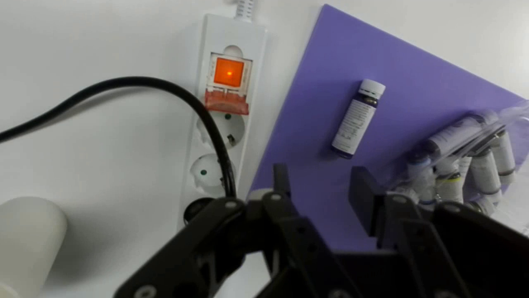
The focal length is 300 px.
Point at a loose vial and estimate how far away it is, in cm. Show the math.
Position in the image: (356, 124)
Opposite edges: (340, 154), (375, 81)
Size in the image = √((375 − 340)² + (154 − 81)²) = 81 px
Physical size ≈ 7.6 cm
Distance = focal length × physical size / size in the image = 300 × 7.6 / 81 = 28.1 cm
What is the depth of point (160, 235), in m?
0.317
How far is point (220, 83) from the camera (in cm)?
23.4
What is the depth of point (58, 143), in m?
0.266
